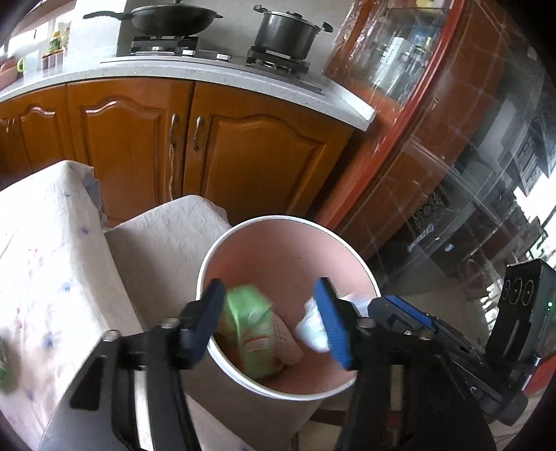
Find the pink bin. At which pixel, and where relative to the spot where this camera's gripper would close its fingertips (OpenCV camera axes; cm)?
[351,264], offset (10.9, 1.2, 12.9)

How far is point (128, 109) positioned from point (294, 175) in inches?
21.70

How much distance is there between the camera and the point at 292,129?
0.542m

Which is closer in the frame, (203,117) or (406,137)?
(406,137)

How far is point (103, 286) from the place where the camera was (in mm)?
162

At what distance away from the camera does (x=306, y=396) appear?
0.131 meters

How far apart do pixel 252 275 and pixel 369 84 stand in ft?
2.506

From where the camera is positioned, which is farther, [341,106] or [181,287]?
[341,106]

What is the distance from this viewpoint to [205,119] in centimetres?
50.6

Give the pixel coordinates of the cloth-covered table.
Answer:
(41, 264)

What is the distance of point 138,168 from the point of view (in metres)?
0.595

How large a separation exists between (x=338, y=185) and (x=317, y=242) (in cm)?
48.5

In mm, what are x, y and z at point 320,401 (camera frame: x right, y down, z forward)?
(105, 342, 311)

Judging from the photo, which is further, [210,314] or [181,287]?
[181,287]

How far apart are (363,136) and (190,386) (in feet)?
2.547

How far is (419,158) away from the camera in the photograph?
0.438 m

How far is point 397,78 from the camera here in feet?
1.473

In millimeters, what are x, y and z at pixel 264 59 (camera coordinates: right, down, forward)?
(-10, -581, 568)

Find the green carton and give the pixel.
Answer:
(250, 330)

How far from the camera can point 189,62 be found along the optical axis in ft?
1.317
